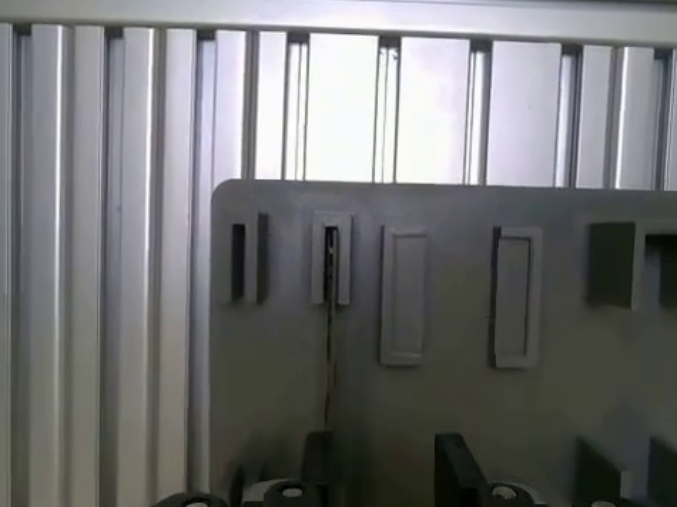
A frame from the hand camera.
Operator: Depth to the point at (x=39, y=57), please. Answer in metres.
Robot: 0.246 m
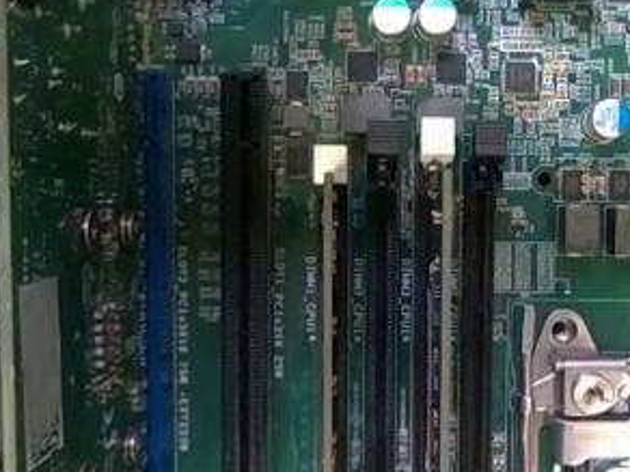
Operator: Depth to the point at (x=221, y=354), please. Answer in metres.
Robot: 0.182 m
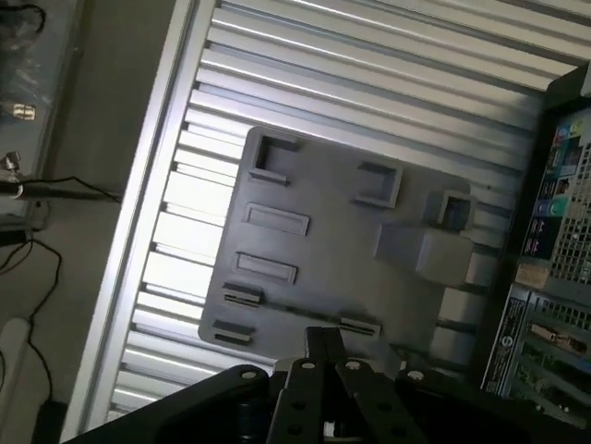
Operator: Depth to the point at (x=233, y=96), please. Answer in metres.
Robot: 0.349 m
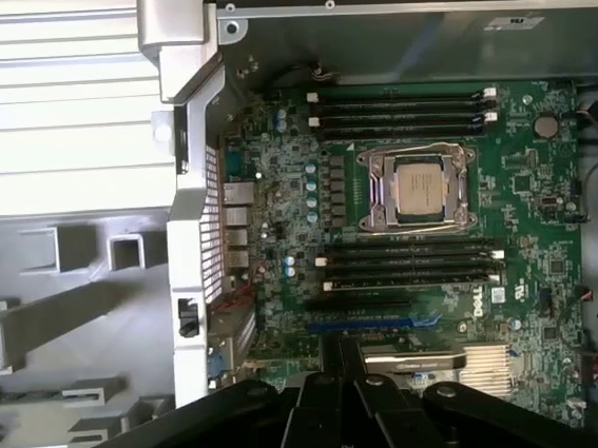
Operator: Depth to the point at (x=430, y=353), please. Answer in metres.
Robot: 0.287 m
